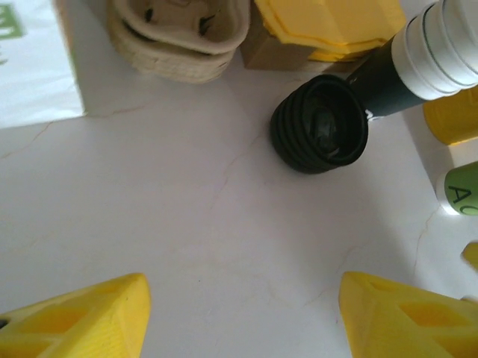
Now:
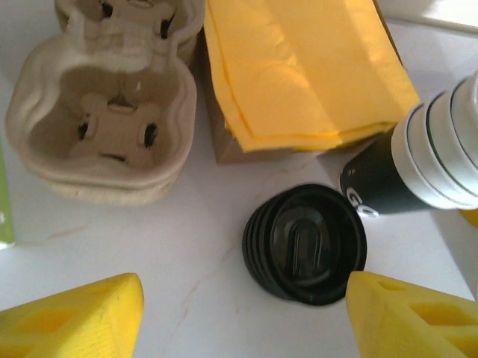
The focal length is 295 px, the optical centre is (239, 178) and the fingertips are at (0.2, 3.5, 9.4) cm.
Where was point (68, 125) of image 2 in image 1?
[141, 6]
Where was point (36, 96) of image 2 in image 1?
out of view
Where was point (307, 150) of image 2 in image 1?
[319, 60]
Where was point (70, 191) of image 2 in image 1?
[152, 57]
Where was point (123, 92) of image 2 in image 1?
out of view
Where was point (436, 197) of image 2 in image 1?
[425, 87]
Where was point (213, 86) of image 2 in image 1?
out of view
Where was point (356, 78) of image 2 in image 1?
[360, 2]
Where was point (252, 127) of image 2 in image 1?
[286, 26]
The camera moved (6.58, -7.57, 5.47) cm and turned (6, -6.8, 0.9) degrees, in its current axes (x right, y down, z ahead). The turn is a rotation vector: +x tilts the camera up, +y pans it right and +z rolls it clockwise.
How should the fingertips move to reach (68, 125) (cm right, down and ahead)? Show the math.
Same point in image 1: (141, 6)
Lens distortion: small
Without the rotation = (141, 6) rotated by (-6, 6.8, -0.9) degrees = (180, 51)
Disparity in x = 180 - 68 = 112 px
Pixels from centre = 180 - 239 = -59 px
Depth = (focal length · move right - pixels from centre · move ahead) / disparity = (295 · 6.58 - (-59) · 5.47) / 112 = (1941.1 - (-322.73)) / 112 = 2263.83 / 112 = 20.2 cm
Right of the camera ≈ -11.9 cm
Down from the camera ≈ -3.7 cm
Offset = (right, down, depth) - fingertips = (-11.9, -3.7, 20.2) - (0.2, 3.5, 9.4) = (-12.1, -7.2, 10.8) cm
Between the fingers? no
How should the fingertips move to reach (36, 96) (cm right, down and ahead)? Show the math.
Same point in image 1: out of view, so can't triangulate
Depth ≈ 17.3 cm
Right of the camera ≈ -12.1 cm
Down from the camera ≈ -4.9 cm
Offset = (right, down, depth) - fingertips = (-12.1, -4.9, 17.3) - (0.2, 3.5, 9.4) = (-12.3, -8.4, 7.9) cm
Between the fingers? no
